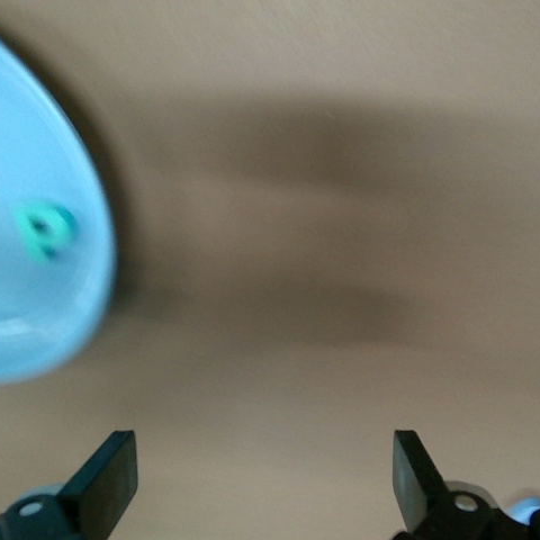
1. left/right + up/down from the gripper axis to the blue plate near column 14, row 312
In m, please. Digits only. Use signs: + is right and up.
[-0.146, 0.035]
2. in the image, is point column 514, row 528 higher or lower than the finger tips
lower
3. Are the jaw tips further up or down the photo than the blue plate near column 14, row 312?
down
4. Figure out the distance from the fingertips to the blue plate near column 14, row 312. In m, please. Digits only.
0.170
